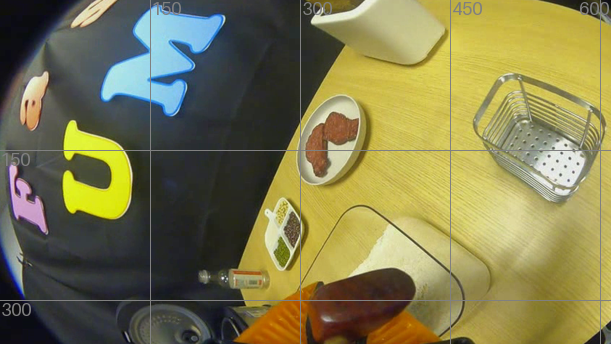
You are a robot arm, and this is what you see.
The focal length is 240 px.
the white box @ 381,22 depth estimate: 258 millimetres.
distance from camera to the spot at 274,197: 674 millimetres.
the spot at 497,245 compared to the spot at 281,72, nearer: The spot at 497,245.
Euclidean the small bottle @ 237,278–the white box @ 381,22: 674 millimetres.
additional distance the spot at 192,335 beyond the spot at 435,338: 288 millimetres.
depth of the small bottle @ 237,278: 528 millimetres.
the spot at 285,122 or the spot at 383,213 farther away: The spot at 285,122.
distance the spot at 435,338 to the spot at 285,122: 721 millimetres.
